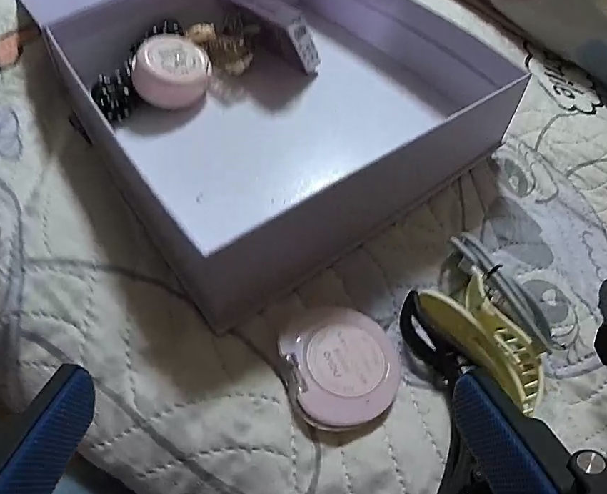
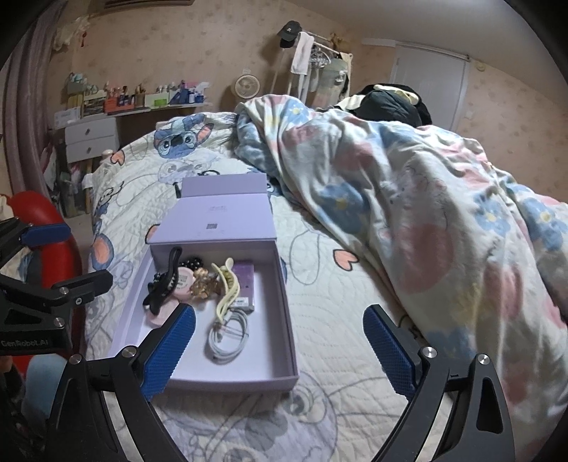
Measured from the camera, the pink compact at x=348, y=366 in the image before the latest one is 17.6 cm away.
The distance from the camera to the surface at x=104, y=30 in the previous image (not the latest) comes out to 25.6 cm.
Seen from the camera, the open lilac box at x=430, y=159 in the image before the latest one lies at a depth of 20.5 cm.
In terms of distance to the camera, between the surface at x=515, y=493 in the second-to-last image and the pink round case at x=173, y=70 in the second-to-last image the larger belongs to the pink round case at x=173, y=70 in the second-to-last image.
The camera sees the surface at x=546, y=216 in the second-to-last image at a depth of 26.4 cm.
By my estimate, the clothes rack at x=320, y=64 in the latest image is 134.0 cm from the camera.
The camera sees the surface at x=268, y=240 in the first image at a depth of 15.8 cm.
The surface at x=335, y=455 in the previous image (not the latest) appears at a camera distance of 15.9 cm.
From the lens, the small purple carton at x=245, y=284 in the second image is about 32.6 cm away.
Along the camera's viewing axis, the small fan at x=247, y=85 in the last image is 146.7 cm out.
